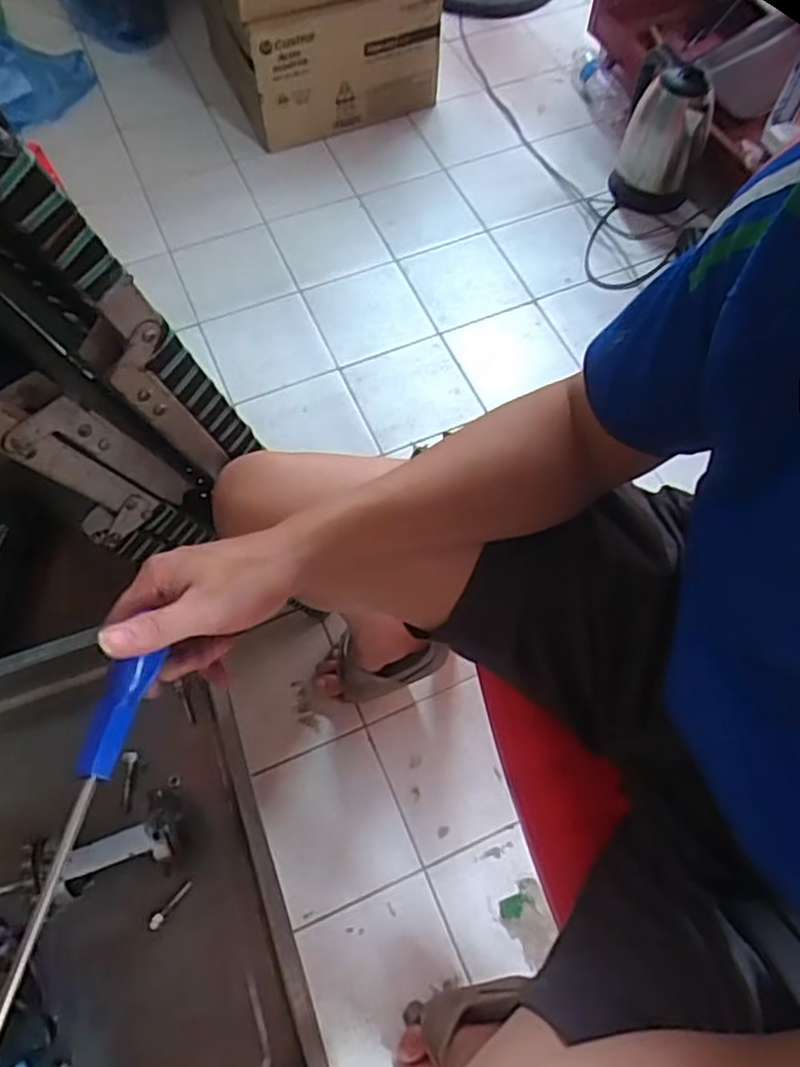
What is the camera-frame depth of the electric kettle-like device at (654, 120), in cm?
129.4
